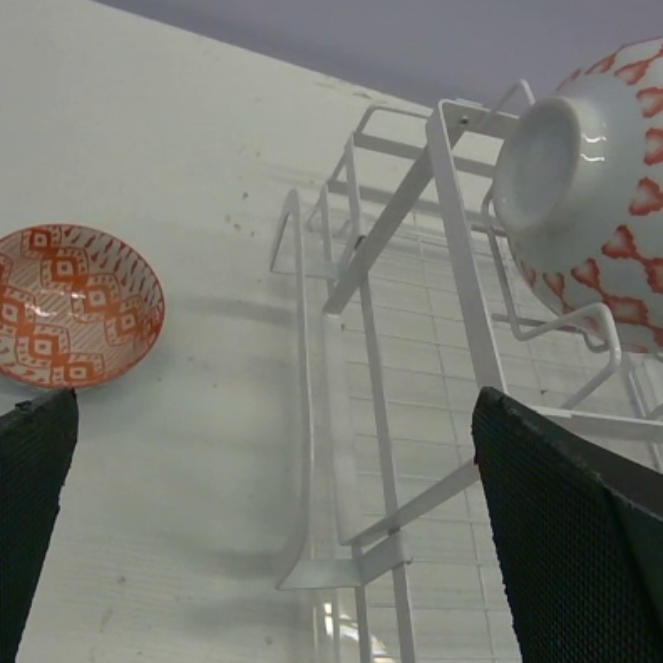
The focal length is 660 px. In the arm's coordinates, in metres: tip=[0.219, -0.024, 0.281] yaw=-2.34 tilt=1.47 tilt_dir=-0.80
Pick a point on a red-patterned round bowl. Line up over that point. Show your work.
Red-patterned round bowl: at (61, 303)
Spot straight below the gripper: (134, 644)
Gap right in the picture ~ -0.080 m
Gap up in the picture ~ 0.201 m
Picture right, in the arm's axes = (cos(yaw), sin(yaw)) = (cos(-2.34), sin(-2.34)) = (-0.696, -0.718)
Picture up, in the arm's axes = (-sin(yaw), cos(yaw)) = (0.718, -0.696)
Move = gap right * picture right + gap up * picture up = -0.080 * (-0.696, -0.718) + 0.201 * (0.718, -0.696) = (0.200, -0.082) m
New position = tip + move = (0.219, -0.024) + (0.200, -0.082) = (0.419, -0.106) m
Distance to move = sqrt(0.200**2 + (-0.082)**2) = 0.216 m
Lined up to begin with (within 0.02 m)? 0.216 >= 0.02, so no
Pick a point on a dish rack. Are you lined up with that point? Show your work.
Dish rack: at (417, 312)
Spot straight below the gripper: (134, 644)
Gap right in the picture ~ 0.195 m
Gap up in the picture ~ 0.266 m
Picture right, in the arm's axes = (cos(yaw), sin(yaw)) = (cos(-2.34), sin(-2.34)) = (-0.696, -0.718)
Picture up, in the arm's axes = (-sin(yaw), cos(yaw)) = (0.718, -0.696)
Move = gap right * picture right + gap up * picture up = 0.195 * (-0.696, -0.718) + 0.266 * (0.718, -0.696) = (0.055, -0.325) m
New position = tip + move = (0.219, -0.024) + (0.055, -0.325) = (0.274, -0.349) m
Distance to move = sqrt(0.055**2 + (-0.325)**2) = 0.330 m
Lined up (within 0.02 m)? 0.330 >= 0.02, so no
